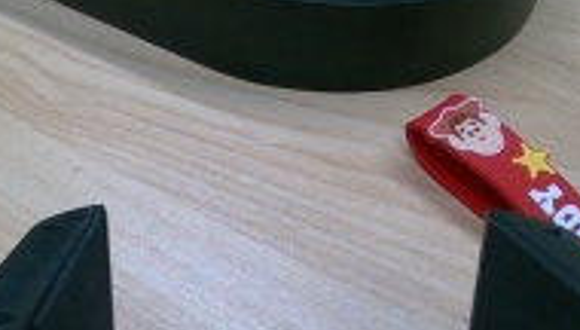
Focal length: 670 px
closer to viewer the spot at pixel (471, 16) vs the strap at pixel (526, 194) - The strap at pixel (526, 194).
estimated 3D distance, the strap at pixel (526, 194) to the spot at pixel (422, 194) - 2.6cm.
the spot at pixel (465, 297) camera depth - 15.4cm.
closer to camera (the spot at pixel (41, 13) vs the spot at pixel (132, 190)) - The spot at pixel (132, 190).
